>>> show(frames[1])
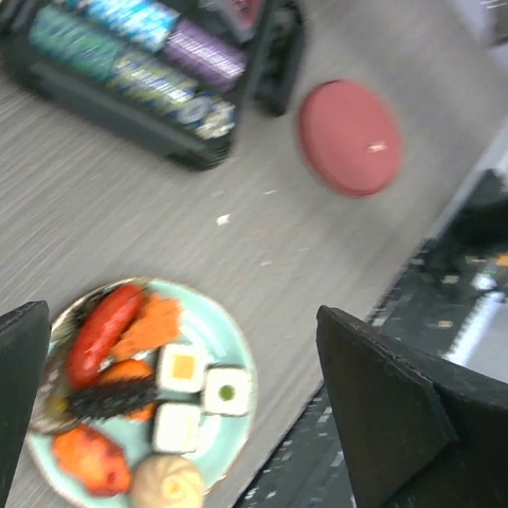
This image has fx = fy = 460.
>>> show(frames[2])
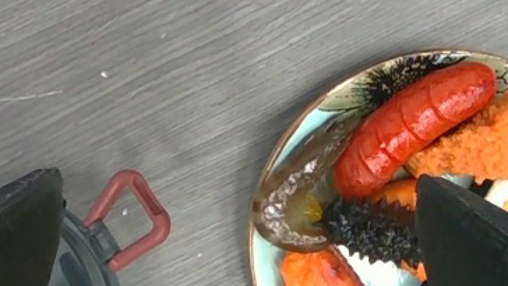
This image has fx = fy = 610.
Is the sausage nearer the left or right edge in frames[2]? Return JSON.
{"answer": "right"}
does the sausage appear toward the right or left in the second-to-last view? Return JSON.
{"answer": "left"}
